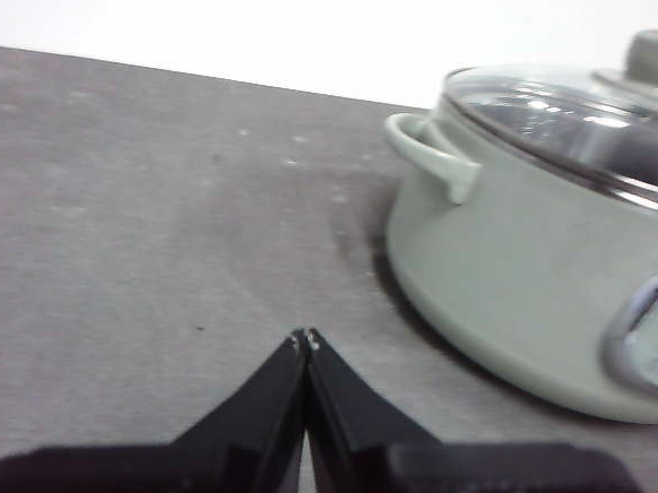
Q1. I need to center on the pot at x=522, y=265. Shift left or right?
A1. right

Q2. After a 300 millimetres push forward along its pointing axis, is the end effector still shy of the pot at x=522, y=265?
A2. no

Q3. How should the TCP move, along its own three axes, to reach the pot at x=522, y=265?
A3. 112 millimetres right, 31 millimetres down, 127 millimetres forward

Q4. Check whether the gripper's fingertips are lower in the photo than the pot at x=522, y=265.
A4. yes

